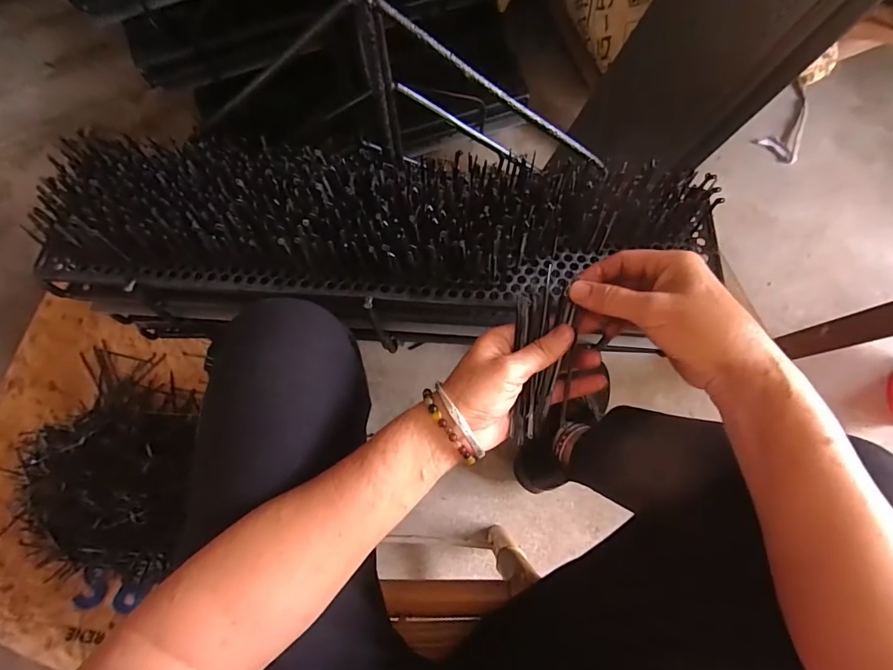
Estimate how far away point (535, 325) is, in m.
0.322
